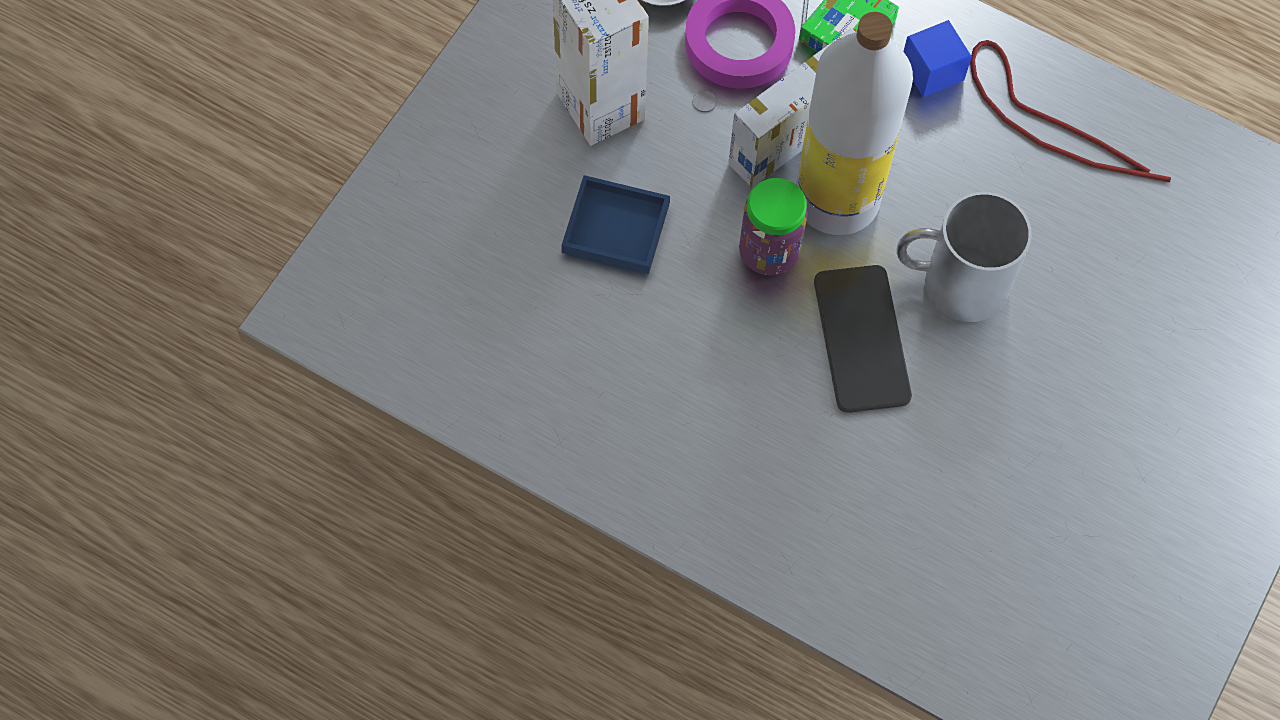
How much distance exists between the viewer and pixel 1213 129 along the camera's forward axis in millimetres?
2074

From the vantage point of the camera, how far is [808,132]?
6.236ft

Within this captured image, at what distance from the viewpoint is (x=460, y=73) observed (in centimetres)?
208.6

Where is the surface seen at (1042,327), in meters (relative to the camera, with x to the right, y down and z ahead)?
(0.399, -0.032, 1.977)

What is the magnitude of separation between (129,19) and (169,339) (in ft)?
1.675

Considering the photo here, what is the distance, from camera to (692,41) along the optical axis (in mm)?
2079

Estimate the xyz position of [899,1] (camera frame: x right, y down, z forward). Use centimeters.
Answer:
(27.8, -38.3, 213.2)

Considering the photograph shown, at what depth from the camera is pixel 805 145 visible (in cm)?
192.6

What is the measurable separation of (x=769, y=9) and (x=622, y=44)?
249mm

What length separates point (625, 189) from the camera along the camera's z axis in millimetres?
2015

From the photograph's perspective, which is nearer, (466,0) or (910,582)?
(910,582)

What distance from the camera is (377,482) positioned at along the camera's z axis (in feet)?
8.383

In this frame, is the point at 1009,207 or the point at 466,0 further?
the point at 466,0

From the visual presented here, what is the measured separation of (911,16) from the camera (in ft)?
6.970

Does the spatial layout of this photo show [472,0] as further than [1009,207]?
Yes

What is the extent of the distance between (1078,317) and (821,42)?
0.394 m

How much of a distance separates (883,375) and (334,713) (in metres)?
0.885
